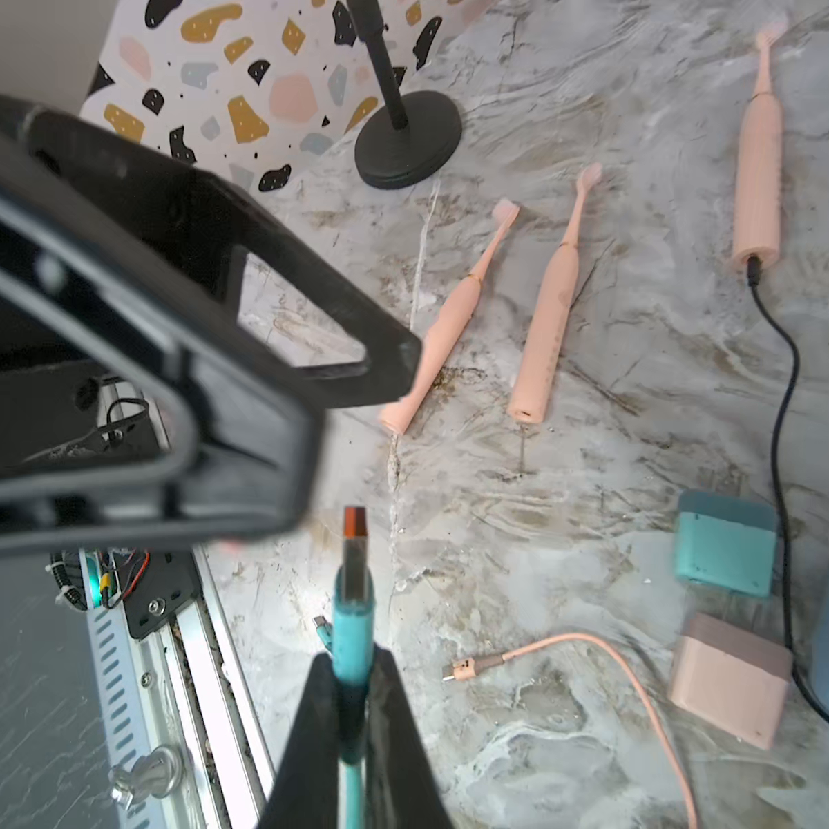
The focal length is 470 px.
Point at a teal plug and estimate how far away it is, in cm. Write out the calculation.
Pixel: (725, 528)
Edge pixels: (716, 585), (733, 498)
Size in the image = sqrt((733 - 716)^2 + (585 - 498)^2) = 89 px
Actual size ≈ 4.5 cm
Depth = focal length * actual size / size in the image = 470 * 4.5 / 89 = 23.8 cm
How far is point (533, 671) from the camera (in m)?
0.28
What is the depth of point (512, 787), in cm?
26.1
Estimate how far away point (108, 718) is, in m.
0.37
